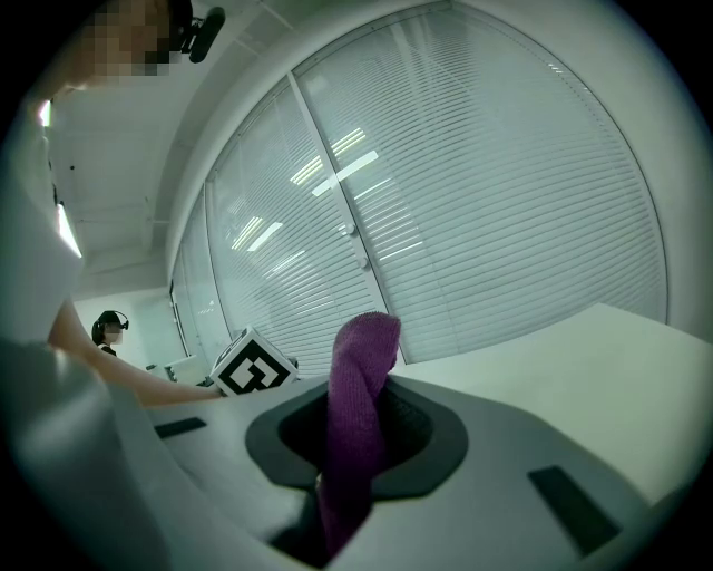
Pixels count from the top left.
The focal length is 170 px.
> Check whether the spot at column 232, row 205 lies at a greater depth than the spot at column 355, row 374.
yes
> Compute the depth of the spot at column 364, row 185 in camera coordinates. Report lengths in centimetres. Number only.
48.2
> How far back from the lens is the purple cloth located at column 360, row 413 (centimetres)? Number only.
6.6
